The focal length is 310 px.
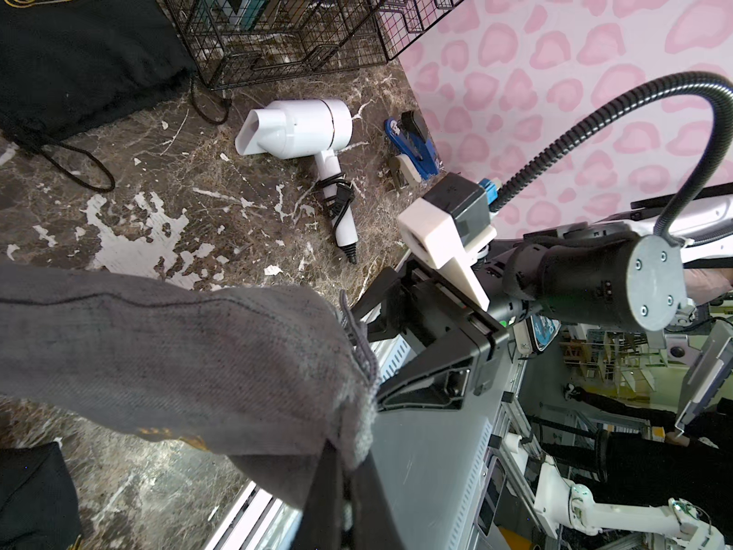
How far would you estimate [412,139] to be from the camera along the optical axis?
1.988 feet

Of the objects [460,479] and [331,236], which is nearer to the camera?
[331,236]

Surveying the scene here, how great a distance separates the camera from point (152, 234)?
31.2cm

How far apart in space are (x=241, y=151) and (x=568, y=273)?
368mm

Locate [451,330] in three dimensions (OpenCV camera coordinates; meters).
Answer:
(0.057, 0.035, 0.214)

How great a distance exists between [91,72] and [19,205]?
0.440 feet

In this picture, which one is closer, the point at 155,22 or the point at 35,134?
the point at 35,134

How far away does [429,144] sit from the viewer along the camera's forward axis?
625mm

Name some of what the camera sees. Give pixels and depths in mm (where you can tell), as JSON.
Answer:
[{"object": "grey pouch", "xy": [153, 348]}, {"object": "white dryer", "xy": [300, 126], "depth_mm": 381}]

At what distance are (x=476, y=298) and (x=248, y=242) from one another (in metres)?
0.288

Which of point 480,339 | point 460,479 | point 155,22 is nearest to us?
point 480,339

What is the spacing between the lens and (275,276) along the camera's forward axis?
16.18 inches

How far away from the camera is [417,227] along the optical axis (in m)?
0.183

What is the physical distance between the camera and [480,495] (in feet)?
2.424

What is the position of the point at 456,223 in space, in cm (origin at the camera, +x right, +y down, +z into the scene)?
(5.1, -2.8, 18.1)

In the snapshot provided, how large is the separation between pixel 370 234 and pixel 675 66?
0.549 m

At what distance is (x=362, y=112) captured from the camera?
562 millimetres

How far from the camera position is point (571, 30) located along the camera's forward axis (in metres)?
0.564
